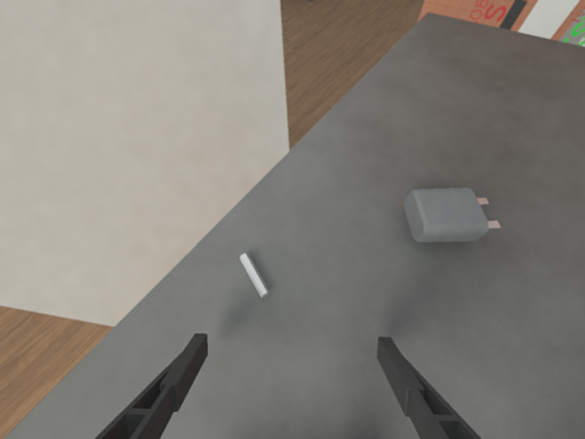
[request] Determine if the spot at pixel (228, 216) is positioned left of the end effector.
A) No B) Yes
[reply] B
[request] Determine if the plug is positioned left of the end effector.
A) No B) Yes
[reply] A
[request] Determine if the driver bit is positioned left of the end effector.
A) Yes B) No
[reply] A
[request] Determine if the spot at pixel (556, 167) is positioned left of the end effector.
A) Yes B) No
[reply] B
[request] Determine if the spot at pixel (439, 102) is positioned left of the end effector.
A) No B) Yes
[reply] A
